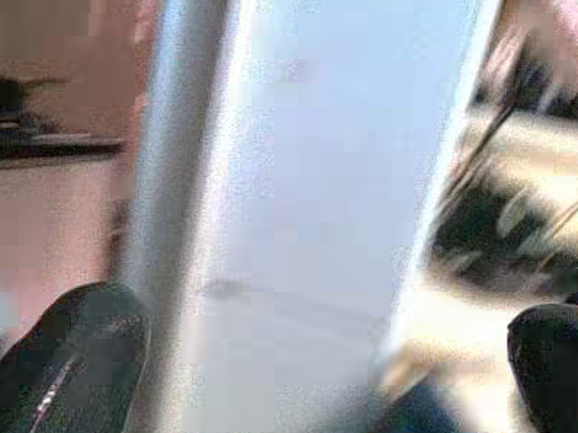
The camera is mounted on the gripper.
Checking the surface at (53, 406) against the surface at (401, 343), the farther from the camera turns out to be the surface at (401, 343).
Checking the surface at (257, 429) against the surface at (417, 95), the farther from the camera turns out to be the surface at (257, 429).
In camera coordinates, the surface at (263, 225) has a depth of 0.365 metres.
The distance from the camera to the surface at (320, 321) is 0.371 metres.
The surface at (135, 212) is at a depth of 0.388 metres.
